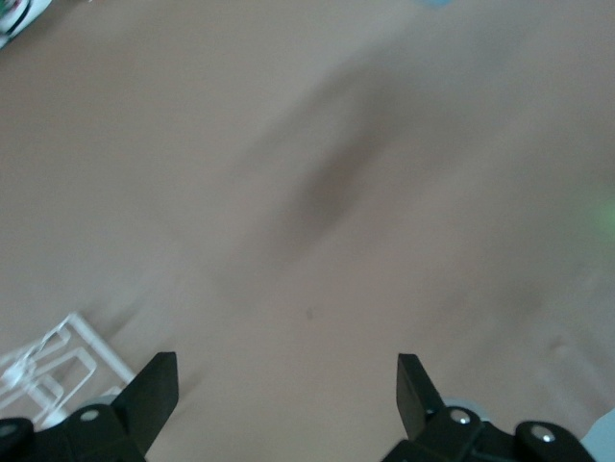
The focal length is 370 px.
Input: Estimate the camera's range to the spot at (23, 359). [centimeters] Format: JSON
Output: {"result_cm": 62.2}
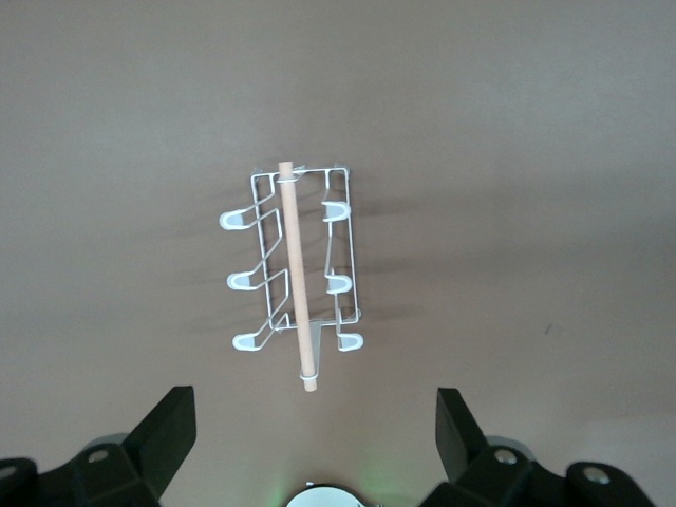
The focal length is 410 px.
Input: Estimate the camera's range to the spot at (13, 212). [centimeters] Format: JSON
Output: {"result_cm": 57.6}
